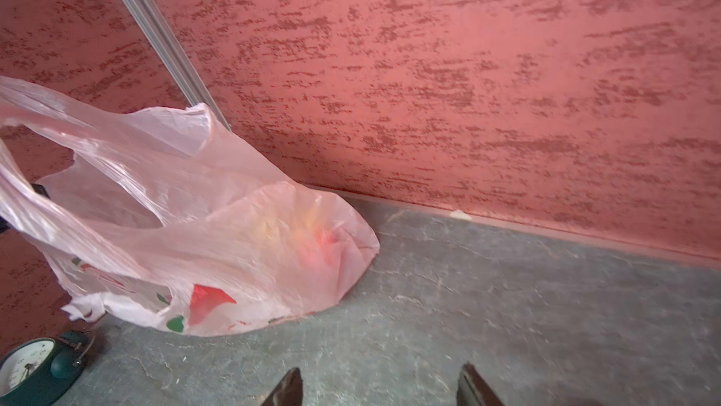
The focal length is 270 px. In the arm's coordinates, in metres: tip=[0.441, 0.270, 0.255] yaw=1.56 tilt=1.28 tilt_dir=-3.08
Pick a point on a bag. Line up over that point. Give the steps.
Bag: pixel (206, 230)
Going straight down, the gripper lands: below the picture
Gap right in the picture ≈ -0.148 m
Gap up in the picture ≈ 0.130 m
Picture right, in the arm's axes = (cos(yaw), sin(yaw)) = (cos(1.56), sin(1.56)) = (0.011, 1.000)
Picture up, in the arm's axes = (-sin(yaw), cos(yaw)) = (-1.000, 0.011)
Move = gap right * picture right + gap up * picture up = -0.148 * (0.011, 1.000) + 0.130 * (-1.000, 0.011) = (-0.132, -0.147) m
New position = tip + move = (0.441, 0.270) + (-0.132, -0.147) = (0.309, 0.123) m
Distance to move = sqrt((-0.132)^2 + (-0.147)^2) = 0.198 m
Lined up already (within 0.02 m)? 0.198 >= 0.02, so no
